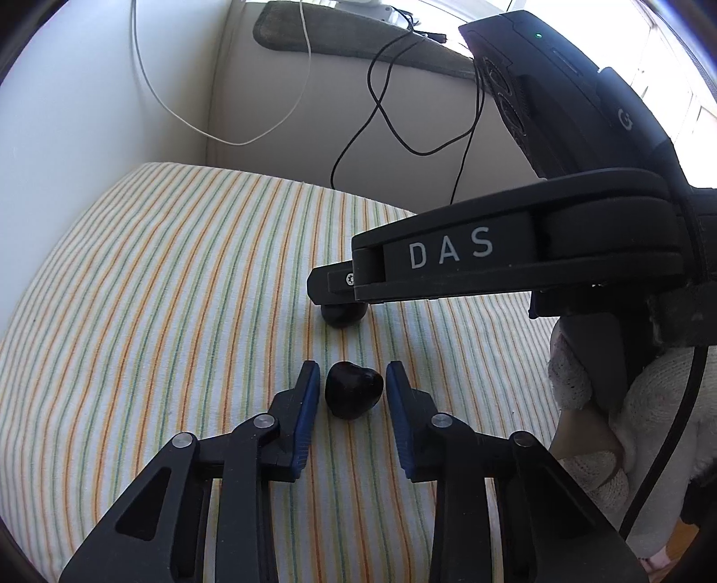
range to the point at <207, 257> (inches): 5.6
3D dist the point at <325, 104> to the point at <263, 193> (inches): 8.4
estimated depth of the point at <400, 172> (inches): 15.5
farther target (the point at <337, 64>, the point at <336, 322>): point at <337, 64>
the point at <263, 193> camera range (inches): 7.7
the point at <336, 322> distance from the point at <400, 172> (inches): 13.3
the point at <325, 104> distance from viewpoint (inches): 12.1
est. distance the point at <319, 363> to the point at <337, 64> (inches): 14.3
